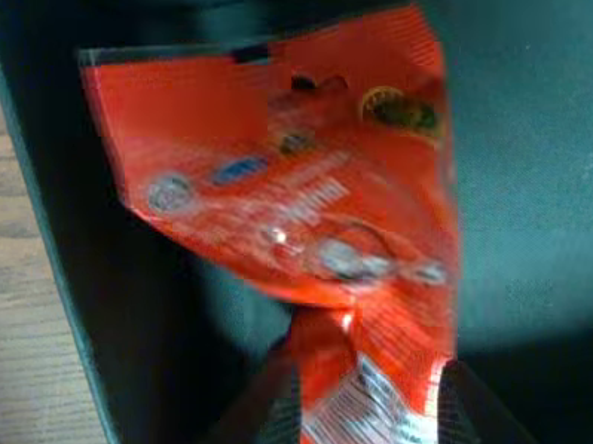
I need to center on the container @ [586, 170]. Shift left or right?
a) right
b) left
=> a)
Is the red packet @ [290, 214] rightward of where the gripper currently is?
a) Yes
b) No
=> b)
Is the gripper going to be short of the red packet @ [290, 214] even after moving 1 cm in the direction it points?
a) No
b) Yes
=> b)
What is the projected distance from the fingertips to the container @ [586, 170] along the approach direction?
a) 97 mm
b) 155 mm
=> a)
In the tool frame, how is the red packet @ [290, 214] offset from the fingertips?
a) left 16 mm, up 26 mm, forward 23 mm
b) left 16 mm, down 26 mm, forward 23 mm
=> a)
